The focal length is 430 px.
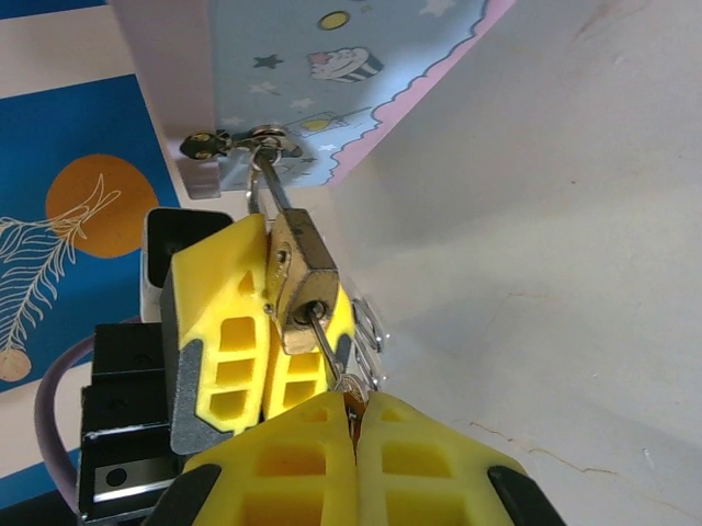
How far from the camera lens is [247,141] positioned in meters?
0.140

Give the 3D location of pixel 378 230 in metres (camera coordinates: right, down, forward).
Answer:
(0.018, -0.020, 0.265)

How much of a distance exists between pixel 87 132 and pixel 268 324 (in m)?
0.703

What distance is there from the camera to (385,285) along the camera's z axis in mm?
286

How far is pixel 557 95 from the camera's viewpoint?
0.368ft

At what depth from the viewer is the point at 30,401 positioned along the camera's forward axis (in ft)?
2.174

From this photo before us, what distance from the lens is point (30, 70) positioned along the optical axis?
641 mm

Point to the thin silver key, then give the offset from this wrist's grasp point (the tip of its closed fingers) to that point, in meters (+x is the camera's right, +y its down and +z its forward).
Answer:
(324,344), offset (-0.008, -0.012, 0.018)

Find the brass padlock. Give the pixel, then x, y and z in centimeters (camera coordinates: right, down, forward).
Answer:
[302,279], at (-1.1, 0.4, 9.9)

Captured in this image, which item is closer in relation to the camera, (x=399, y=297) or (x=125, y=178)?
(x=399, y=297)

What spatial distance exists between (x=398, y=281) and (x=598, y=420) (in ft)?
0.456

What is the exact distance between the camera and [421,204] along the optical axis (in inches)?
7.94

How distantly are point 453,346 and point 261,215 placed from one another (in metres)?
0.136

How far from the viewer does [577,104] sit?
10.7 cm

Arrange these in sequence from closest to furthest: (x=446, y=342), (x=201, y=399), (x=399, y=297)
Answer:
(x=201, y=399) < (x=446, y=342) < (x=399, y=297)

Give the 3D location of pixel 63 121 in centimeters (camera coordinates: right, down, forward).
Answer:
(-44.0, -21.9, 65.6)

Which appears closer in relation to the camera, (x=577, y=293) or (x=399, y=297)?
(x=577, y=293)

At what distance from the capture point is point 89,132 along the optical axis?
2.191 feet

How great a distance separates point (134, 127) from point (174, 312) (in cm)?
67.5

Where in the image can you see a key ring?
(371,329)
